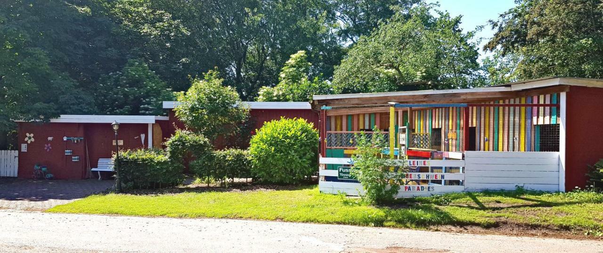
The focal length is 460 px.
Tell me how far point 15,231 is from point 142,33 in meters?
20.2

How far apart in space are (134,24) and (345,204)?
2227cm

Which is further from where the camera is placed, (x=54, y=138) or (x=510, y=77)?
(x=510, y=77)

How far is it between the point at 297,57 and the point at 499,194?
701 inches

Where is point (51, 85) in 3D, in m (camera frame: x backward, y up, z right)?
(-18.47, 1.65, -10.05)

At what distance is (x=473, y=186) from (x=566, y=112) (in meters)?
2.46

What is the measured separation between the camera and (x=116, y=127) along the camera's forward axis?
43.1 ft

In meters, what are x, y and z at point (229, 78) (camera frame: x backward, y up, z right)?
(-32.69, 3.39, -5.11)

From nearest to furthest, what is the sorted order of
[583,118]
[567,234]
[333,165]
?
1. [567,234]
2. [583,118]
3. [333,165]

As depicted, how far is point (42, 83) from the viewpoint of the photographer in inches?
725

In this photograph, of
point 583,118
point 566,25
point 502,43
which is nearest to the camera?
point 583,118

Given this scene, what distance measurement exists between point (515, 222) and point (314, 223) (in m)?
3.44

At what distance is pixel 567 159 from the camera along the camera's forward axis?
968 cm

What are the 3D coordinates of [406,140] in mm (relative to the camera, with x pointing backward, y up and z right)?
(-10078, -310, 2300)

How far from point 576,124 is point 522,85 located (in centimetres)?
133

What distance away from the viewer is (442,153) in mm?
11055

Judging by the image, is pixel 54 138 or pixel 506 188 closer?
pixel 506 188

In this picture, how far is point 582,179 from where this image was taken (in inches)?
384

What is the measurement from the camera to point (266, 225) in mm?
8250

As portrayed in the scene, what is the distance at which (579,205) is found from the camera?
8.53m

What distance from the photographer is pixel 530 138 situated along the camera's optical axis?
10500 millimetres

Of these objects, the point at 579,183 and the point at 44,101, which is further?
the point at 44,101

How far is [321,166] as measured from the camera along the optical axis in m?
11.0
